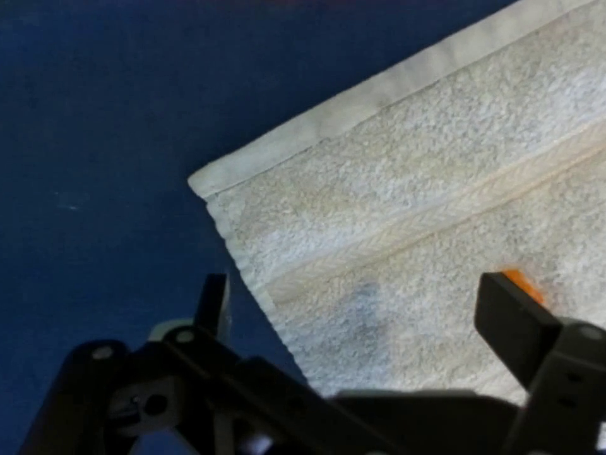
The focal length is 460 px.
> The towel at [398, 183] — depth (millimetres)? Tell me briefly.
Depth: 217 millimeters.
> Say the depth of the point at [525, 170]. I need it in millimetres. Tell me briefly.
223 millimeters from the camera.
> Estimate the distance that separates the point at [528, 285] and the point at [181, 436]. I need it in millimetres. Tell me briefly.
Around 187 millimeters, point to point.
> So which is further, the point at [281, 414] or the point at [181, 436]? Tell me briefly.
It's the point at [181, 436].
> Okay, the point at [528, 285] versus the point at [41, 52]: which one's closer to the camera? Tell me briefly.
I'd say the point at [41, 52].
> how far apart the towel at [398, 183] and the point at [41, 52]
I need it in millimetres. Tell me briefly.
approx 168 millimeters
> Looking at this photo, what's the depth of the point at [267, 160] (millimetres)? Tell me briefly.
The camera is 212 millimeters from the point at [267, 160].
